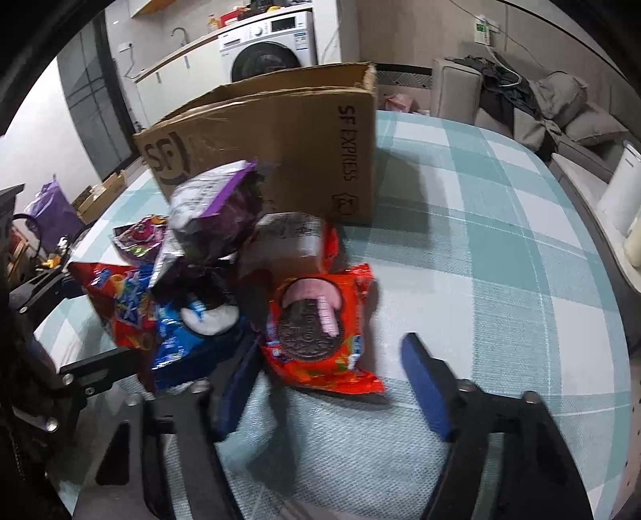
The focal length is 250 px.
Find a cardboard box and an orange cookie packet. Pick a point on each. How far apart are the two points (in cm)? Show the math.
Cardboard box: at (308, 121), depth ≈ 12.9 cm
Orange cookie packet: at (315, 322), depth ≈ 11.8 cm
Difference in the image plane ≈ 11.8 cm
Depth difference = 12.9 - 11.8 = 1.1 cm
Total distance = √(difference in the image plane² + depth difference²) = √(11.8² + 1.1²) = 11.9 cm
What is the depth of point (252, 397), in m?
0.123
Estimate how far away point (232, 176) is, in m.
0.105
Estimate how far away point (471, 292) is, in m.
0.153
